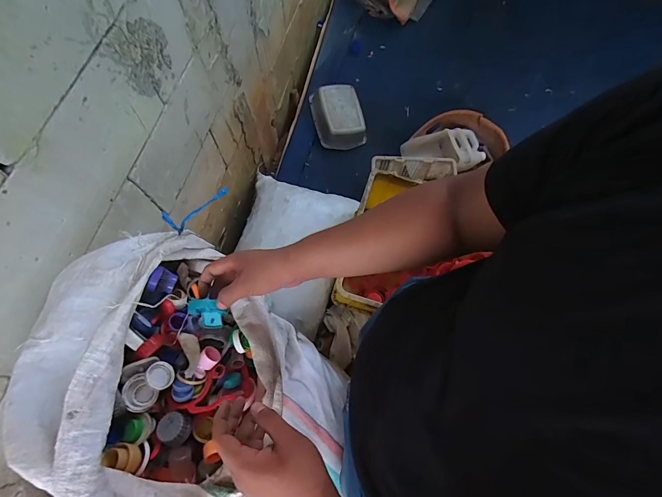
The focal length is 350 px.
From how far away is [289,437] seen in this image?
37.9 centimetres

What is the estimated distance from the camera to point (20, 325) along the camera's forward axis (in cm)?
57.3

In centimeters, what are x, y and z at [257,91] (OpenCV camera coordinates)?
(-28.4, -60.4, 133.5)

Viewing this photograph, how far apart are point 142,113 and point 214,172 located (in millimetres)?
412

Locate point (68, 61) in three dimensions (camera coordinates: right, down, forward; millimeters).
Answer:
(-418, -297, 552)

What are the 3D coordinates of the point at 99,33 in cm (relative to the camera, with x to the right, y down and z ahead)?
(-40.0, -37.1, 59.8)

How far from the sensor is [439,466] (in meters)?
0.28

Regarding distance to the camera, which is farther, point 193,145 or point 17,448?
point 193,145

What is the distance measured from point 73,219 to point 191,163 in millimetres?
403

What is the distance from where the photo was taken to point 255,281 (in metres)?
0.48

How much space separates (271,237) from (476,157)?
102.3 cm

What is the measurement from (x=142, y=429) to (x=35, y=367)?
165 millimetres

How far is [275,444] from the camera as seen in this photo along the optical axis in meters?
0.37

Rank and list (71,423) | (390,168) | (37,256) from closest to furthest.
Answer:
(71,423) → (37,256) → (390,168)

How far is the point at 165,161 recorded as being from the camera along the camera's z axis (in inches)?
33.63

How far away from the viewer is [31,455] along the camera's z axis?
1.298 ft

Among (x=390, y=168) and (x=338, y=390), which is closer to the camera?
(x=338, y=390)

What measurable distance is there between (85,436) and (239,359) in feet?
0.73

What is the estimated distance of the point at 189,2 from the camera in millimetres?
818

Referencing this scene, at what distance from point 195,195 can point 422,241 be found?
2.643 ft

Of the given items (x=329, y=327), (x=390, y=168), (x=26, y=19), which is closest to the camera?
(x=26, y=19)

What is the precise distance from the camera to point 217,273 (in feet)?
1.69

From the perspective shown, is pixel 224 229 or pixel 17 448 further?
pixel 224 229
